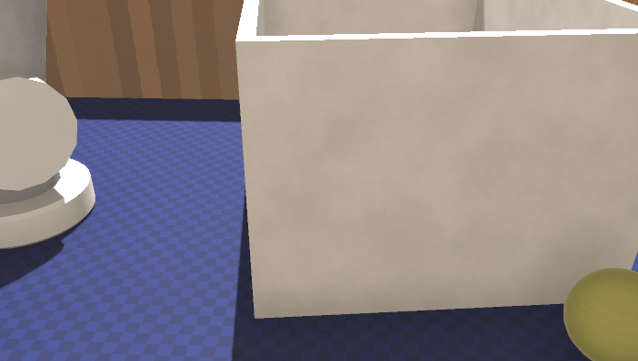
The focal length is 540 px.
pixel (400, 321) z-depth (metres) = 0.429
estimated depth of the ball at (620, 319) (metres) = 0.354
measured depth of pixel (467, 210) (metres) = 0.397
